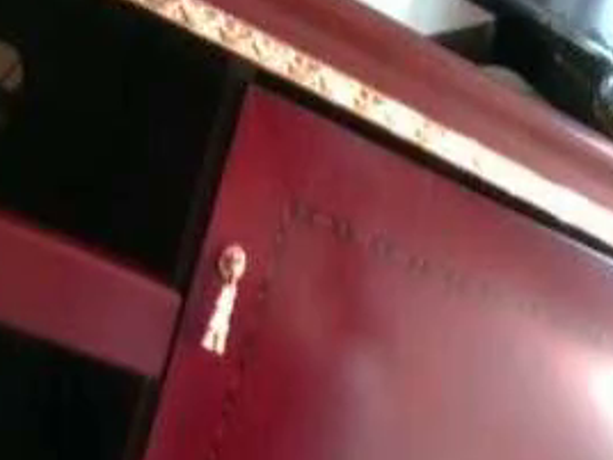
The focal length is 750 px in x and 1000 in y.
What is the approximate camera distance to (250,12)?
43.3cm

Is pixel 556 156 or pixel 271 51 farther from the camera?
pixel 556 156

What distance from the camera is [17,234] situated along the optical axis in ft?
1.422

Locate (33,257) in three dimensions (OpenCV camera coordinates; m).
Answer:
(-0.167, 0.012, 0.439)

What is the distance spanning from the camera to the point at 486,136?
1.628 feet

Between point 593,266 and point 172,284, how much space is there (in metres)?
0.298

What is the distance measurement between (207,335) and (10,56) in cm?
40.9

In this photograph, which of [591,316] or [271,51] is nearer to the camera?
[271,51]

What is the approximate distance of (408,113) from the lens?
1.566 ft

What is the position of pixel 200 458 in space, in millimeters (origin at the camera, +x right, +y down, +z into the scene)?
(-74, 117, 499)

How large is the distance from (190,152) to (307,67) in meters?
0.092

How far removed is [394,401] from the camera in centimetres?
53.5

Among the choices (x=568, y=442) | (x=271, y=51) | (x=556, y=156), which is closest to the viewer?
(x=271, y=51)

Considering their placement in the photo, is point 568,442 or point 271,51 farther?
point 568,442

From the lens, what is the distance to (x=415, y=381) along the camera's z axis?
53.7 cm

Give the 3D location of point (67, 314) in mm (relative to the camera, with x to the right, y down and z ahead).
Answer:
(-151, 39, 453)

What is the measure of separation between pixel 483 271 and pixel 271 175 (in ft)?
0.532

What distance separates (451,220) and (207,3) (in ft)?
0.656

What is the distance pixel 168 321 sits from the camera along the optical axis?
1.554 ft

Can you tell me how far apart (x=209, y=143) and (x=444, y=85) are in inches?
5.71

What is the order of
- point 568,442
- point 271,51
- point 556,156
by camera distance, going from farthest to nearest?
1. point 568,442
2. point 556,156
3. point 271,51

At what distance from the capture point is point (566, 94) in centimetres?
87.9

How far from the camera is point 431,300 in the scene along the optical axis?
527 millimetres
